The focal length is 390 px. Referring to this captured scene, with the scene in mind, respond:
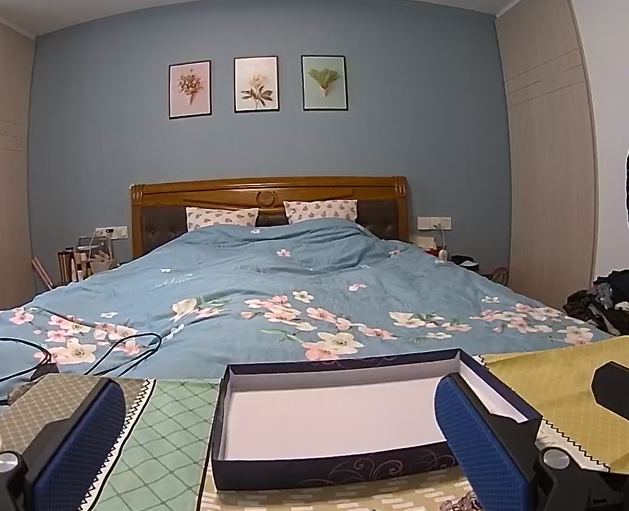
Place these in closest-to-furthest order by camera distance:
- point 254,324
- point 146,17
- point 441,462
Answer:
point 441,462 < point 254,324 < point 146,17

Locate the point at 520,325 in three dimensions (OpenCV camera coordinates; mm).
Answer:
(537, 173, 891)

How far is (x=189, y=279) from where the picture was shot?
1.240 metres

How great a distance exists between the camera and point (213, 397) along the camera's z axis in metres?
0.412

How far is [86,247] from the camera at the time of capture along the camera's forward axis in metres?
2.392

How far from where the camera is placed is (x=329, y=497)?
258 mm

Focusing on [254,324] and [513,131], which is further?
[513,131]

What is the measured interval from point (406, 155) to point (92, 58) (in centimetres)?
240.3

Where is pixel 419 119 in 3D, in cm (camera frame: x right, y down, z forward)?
(74.3, -94.3, 251.3)

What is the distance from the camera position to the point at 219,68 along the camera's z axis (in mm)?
2365

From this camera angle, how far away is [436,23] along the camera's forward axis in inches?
95.53

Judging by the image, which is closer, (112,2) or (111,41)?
(112,2)

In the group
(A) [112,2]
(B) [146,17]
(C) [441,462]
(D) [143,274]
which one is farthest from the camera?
(B) [146,17]

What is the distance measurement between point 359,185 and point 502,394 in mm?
2172

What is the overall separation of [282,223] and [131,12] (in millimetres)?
2000

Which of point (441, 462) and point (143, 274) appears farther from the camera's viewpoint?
point (143, 274)

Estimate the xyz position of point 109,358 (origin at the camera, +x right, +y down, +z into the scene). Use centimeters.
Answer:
(-44.5, 22.4, 74.0)

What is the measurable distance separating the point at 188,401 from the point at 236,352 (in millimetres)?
269

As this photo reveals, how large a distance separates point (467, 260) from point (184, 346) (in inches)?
91.13

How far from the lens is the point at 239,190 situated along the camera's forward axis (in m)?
2.409

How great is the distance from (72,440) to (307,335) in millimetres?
700

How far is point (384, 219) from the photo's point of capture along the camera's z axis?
8.013 feet

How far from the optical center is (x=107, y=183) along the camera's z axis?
94.74 inches
